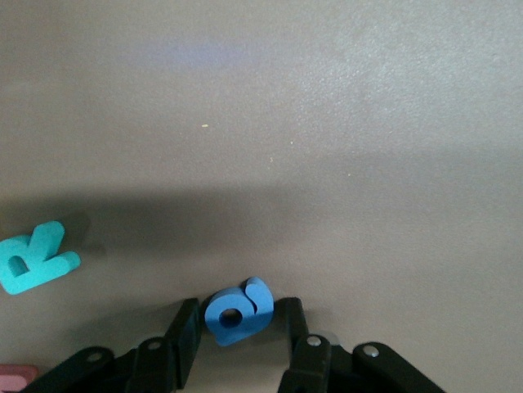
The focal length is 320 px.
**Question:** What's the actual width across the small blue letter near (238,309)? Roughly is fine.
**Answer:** 25 mm

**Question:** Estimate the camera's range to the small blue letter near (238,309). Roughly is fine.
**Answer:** 149 mm

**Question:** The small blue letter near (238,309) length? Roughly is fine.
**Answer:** 35 mm

